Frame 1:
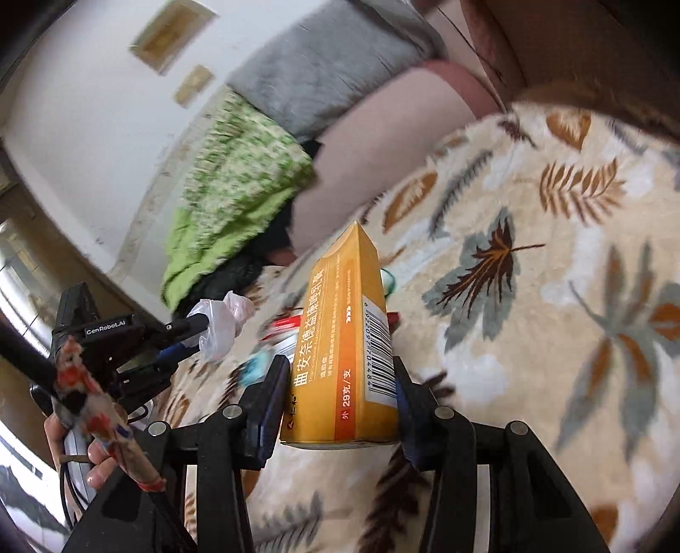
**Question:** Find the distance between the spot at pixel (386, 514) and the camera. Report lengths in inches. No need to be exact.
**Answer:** 6 in.

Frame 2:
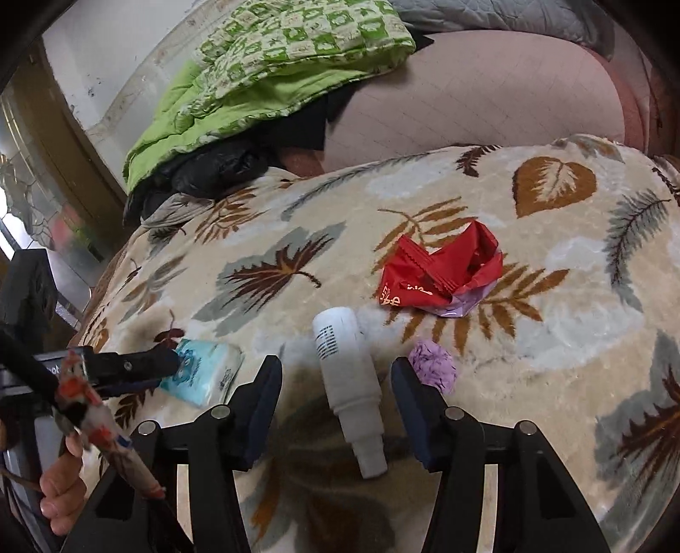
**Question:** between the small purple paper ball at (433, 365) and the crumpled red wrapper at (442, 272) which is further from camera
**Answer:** The crumpled red wrapper.

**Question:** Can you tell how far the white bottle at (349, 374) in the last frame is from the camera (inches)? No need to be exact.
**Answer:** 5 in.

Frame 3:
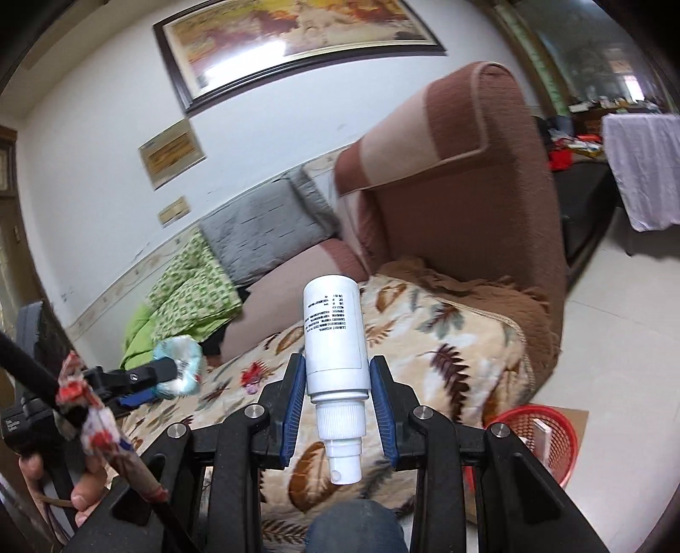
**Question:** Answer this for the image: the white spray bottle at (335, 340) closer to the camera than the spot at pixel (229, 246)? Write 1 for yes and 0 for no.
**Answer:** 1

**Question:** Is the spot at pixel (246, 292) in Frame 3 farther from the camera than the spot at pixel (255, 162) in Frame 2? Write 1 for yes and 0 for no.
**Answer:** 1

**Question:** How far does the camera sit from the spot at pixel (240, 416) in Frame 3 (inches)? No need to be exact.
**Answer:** 3 in.

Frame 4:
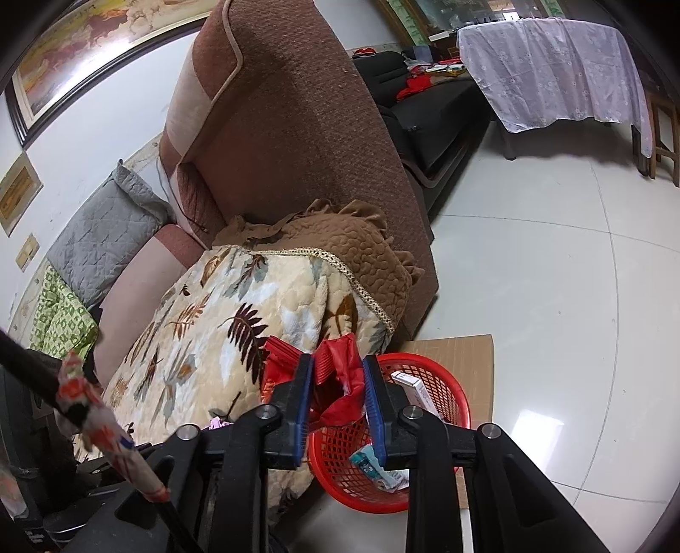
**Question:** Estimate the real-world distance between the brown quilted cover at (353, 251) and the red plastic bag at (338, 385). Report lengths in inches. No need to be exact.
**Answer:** 12 in.

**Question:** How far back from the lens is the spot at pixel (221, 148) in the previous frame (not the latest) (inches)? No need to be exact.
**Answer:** 43 in.

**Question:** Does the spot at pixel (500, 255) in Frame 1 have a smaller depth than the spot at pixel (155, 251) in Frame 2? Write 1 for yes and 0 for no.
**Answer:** 1

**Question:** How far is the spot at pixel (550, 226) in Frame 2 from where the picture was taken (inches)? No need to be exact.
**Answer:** 6 in.

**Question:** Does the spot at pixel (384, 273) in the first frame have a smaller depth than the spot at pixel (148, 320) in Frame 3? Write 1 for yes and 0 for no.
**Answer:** 1

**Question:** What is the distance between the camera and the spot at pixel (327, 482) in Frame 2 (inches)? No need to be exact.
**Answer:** 5 in.

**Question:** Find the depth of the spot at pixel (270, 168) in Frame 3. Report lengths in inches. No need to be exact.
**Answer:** 47 in.

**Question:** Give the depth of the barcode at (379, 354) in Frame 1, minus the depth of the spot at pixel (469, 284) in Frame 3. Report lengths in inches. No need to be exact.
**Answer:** -20 in.

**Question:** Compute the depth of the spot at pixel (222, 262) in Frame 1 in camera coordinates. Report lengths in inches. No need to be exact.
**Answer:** 27 in.

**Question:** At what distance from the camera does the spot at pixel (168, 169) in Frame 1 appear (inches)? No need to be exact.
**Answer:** 32 in.

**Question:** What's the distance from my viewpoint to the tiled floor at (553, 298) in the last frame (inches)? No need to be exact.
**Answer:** 21 in.

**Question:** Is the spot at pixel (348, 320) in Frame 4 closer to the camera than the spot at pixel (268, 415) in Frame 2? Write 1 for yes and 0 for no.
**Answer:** 0

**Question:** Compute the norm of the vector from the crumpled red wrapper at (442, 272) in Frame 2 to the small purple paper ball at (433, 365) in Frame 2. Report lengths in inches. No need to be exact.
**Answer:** 2 in.

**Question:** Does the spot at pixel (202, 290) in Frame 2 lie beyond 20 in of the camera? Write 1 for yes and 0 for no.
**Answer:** 0

